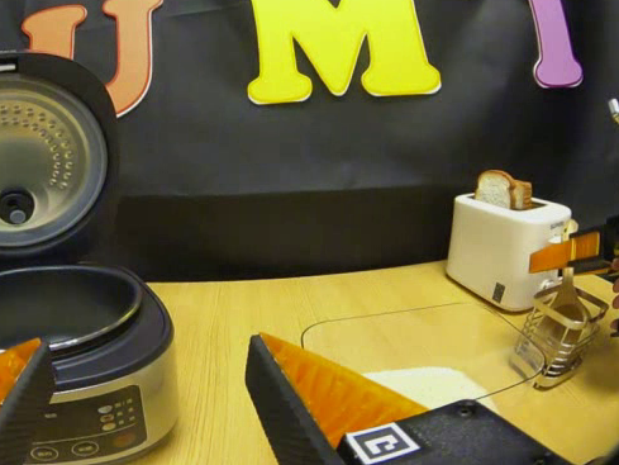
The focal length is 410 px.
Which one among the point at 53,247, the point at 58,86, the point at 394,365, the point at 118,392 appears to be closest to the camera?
the point at 118,392

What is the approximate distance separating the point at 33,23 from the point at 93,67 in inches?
8.31

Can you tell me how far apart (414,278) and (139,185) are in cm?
52.0

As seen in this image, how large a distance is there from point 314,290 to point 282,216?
153 mm

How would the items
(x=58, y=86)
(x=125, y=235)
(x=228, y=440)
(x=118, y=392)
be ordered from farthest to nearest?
(x=125, y=235) > (x=228, y=440) > (x=58, y=86) > (x=118, y=392)

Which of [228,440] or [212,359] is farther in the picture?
[212,359]

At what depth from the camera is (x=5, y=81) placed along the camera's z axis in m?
0.245

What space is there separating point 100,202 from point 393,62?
51.5cm

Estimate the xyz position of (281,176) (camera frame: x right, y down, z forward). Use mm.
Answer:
(-45, -103, 664)

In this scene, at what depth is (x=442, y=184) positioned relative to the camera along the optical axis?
68.8 cm

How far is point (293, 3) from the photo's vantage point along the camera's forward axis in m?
0.573

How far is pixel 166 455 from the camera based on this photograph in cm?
29.2

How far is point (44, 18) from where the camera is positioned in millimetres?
579

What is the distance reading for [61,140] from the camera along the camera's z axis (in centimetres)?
32.1

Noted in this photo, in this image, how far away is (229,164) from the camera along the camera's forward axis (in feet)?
2.143

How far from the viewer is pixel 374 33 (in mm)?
594

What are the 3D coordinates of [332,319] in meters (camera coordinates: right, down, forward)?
(0.039, 0.141, 0.576)

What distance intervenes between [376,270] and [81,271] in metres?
0.531

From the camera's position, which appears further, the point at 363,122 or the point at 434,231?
the point at 434,231

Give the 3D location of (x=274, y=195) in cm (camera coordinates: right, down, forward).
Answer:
(-5.9, -6.9, 67.2)

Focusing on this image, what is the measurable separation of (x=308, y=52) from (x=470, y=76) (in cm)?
28.9

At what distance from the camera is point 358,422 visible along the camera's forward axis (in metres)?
0.102

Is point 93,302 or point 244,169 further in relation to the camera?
point 244,169
